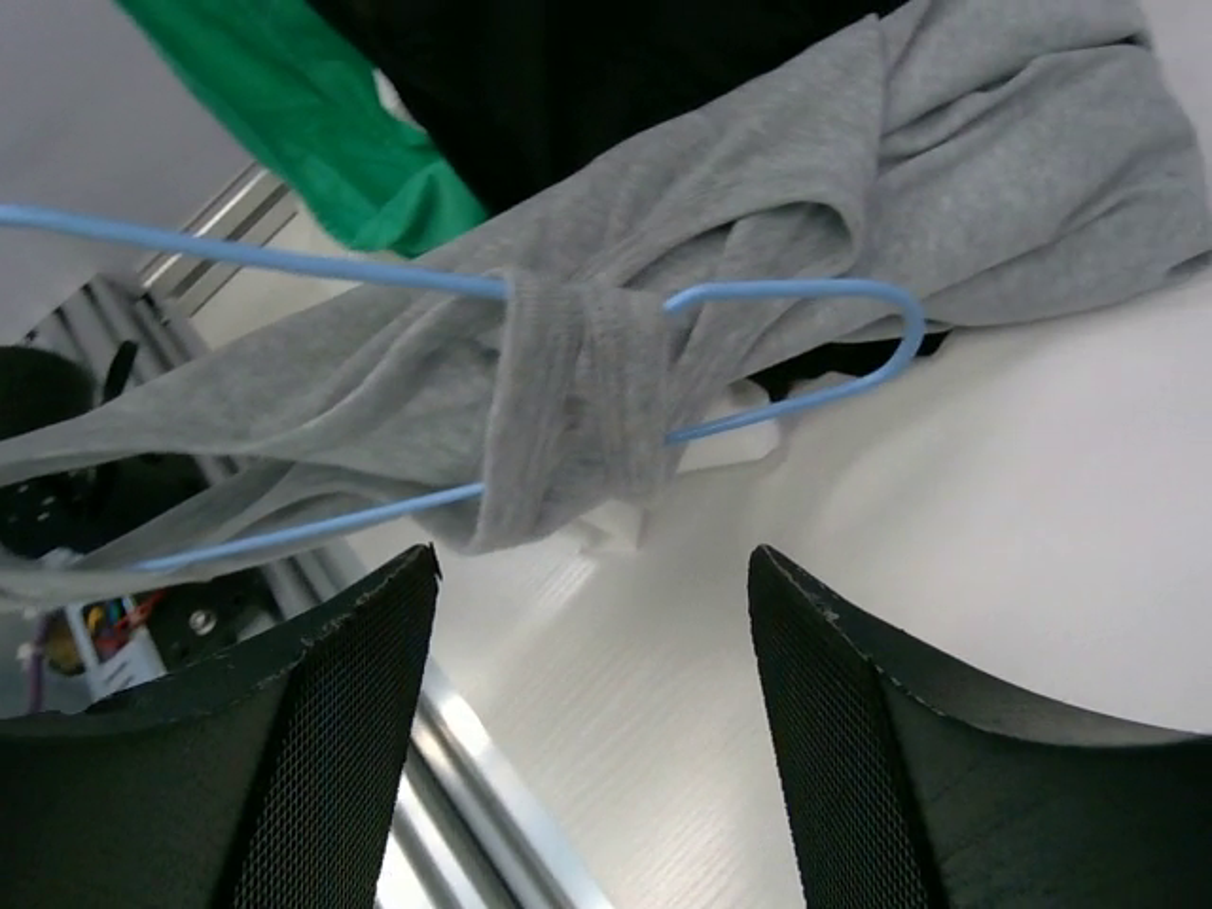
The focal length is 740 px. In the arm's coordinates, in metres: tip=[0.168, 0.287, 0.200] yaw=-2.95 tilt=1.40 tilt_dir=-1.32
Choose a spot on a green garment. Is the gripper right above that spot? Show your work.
Green garment: pixel (267, 65)
Going straight down, the gripper lands at: (750, 725)
Gap right in the image: about -0.178 m
Gap up in the image: about 0.293 m
Image right, in the arm's axes = (cos(yaw), sin(yaw)) = (cos(-2.95), sin(-2.95)) = (-0.982, -0.190)
Image up, in the arm's axes = (-sin(yaw), cos(yaw)) = (0.190, -0.982)
Move = gap right * image right + gap up * image up = -0.178 * (-0.982, -0.190) + 0.293 * (0.190, -0.982) = (0.230, -0.254) m
New position = tip + move = (0.168, 0.287) + (0.230, -0.254) = (0.398, 0.033) m
Distance to move = sqrt(0.230^2 + (-0.254)^2) = 0.343 m
Lined up (within 0.02 m)? 0.343 >= 0.02, so no
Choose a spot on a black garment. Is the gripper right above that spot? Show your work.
Black garment: pixel (523, 89)
Going straight down, the gripper lands at: (750, 725)
Gap right in the image: about -0.035 m
Gap up in the image: about 0.200 m
Image right, in the arm's axes = (cos(yaw), sin(yaw)) = (cos(-2.95), sin(-2.95)) = (-0.982, -0.190)
Image up, in the arm's axes = (-sin(yaw), cos(yaw)) = (0.190, -0.982)
Move = gap right * image right + gap up * image up = -0.035 * (-0.982, -0.190) + 0.200 * (0.190, -0.982) = (0.072, -0.190) m
New position = tip + move = (0.168, 0.287) + (0.072, -0.190) = (0.240, 0.097) m
Distance to move = sqrt(0.072^2 + (-0.190)^2) = 0.203 m
Lined up (within 0.02 m)? 0.203 >= 0.02, so no
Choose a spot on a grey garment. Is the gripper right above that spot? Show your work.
Grey garment: pixel (991, 156)
Going straight down, the gripper lands at: (750, 725)
Gap right in the image: about 0.123 m
Gap up in the image: about 0.170 m
Image right, in the arm's axes = (cos(yaw), sin(yaw)) = (cos(-2.95), sin(-2.95)) = (-0.982, -0.190)
Image up, in the arm's axes = (-sin(yaw), cos(yaw)) = (0.190, -0.982)
Move = gap right * image right + gap up * image up = 0.123 * (-0.982, -0.190) + 0.170 * (0.190, -0.982) = (-0.088, -0.190) m
New position = tip + move = (0.168, 0.287) + (-0.088, -0.190) = (0.080, 0.097) m
Distance to move = sqrt((-0.088)^2 + (-0.190)^2) = 0.209 m
Lined up (within 0.02 m)? 0.209 >= 0.02, so no
